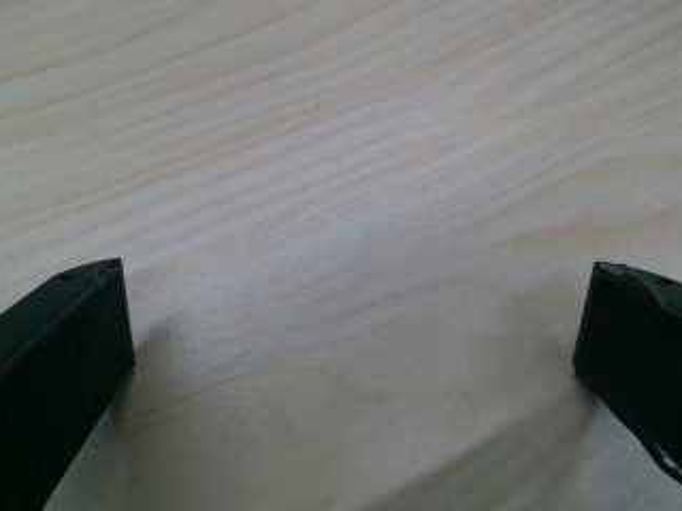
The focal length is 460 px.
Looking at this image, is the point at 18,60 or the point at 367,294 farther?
the point at 18,60

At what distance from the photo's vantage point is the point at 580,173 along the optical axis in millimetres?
122

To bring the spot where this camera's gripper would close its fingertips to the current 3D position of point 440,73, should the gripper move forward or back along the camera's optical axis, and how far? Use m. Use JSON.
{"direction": "forward", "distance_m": 0.023}

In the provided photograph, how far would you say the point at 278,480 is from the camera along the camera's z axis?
86 mm

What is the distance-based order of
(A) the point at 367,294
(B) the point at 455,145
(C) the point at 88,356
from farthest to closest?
(B) the point at 455,145, (A) the point at 367,294, (C) the point at 88,356

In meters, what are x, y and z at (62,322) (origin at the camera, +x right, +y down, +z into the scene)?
(-0.040, 0.010, 0.064)

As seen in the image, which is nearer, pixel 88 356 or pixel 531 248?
pixel 88 356

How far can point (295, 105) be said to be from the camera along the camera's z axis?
0.129 m

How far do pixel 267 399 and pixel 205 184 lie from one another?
56mm

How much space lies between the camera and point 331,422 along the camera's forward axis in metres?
0.092

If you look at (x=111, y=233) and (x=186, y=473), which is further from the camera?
(x=111, y=233)

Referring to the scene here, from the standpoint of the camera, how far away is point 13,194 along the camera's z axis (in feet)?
0.367

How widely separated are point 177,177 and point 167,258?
2.3 cm

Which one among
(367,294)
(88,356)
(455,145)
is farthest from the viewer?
(455,145)

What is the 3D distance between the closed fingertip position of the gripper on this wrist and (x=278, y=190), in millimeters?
30

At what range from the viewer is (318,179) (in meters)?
0.118

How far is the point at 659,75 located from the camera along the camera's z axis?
140 mm

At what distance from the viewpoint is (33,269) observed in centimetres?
10.3

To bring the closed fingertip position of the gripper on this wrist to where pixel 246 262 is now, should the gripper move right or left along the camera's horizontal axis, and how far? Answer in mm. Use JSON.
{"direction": "left", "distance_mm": 24}

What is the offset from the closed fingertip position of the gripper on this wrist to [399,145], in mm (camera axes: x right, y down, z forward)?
(13, -37, 10)

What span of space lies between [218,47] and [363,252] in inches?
3.18

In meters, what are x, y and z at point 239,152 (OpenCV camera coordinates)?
(-0.027, -0.027, 0.121)

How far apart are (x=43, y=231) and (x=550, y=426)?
0.121 metres

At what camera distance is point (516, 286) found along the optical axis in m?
0.107

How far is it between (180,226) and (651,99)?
134 millimetres

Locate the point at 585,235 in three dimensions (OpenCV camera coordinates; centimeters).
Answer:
(5.8, -0.5, 11.4)

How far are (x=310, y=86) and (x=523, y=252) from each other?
7.3 centimetres
